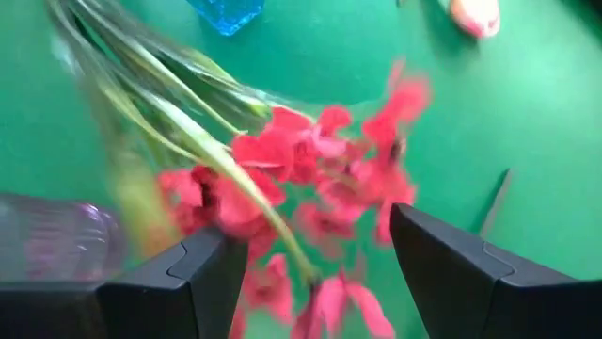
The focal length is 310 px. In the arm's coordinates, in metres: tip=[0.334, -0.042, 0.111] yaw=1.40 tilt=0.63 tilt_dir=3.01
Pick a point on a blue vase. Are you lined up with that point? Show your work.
Blue vase: pixel (230, 15)
Spot straight below the gripper: (318, 235)
Error right in the image ≈ -0.066 m
Error up in the image ≈ 0.163 m
Image right, in the arm's axes = (cos(yaw), sin(yaw)) = (cos(1.40), sin(1.40)) = (0.170, 0.985)
Image up, in the arm's axes = (-sin(yaw), cos(yaw)) = (-0.985, 0.170)
Move = error right × image right + error up × image up = -0.066 × (0.170, 0.985) + 0.163 × (-0.985, 0.170) = (-0.172, -0.037) m
Goal = tip + move = (0.334, -0.042) + (-0.172, -0.037) = (0.162, -0.079) m
Length of the move = √((-0.172)² + (-0.037)²) = 0.176 m
Lined up (within 0.02 m)? 0.176 ≥ 0.02, so no
